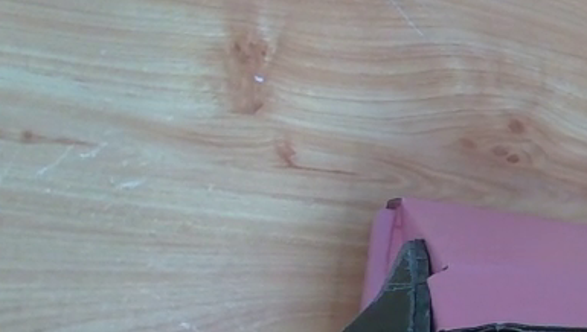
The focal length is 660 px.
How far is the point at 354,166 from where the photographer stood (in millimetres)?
216

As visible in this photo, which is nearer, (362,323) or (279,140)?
(362,323)

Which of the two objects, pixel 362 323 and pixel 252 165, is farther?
pixel 252 165

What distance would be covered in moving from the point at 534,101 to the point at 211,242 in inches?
4.62

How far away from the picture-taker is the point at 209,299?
0.689ft

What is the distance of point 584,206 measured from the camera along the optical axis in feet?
0.698

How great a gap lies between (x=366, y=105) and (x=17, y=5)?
111mm

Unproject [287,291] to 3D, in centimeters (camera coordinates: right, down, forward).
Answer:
(-0.1, 3.9, 21.0)

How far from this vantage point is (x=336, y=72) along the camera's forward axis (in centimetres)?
22.2

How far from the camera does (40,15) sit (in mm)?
226

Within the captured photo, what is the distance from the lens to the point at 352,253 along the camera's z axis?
21.2cm

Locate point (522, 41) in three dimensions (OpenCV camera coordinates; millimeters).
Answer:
(80, -44, 223)

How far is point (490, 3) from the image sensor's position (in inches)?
8.87

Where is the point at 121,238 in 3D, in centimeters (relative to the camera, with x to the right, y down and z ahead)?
(-5.0, 2.2, 21.4)

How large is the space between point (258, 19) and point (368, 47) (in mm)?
37

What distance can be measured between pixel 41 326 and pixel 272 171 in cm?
8.0

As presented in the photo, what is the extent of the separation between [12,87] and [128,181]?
0.146 ft

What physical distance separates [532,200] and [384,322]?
13.4 cm

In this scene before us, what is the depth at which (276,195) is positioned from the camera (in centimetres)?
21.5

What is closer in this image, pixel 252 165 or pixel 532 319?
pixel 532 319

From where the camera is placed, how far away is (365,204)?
21.4cm
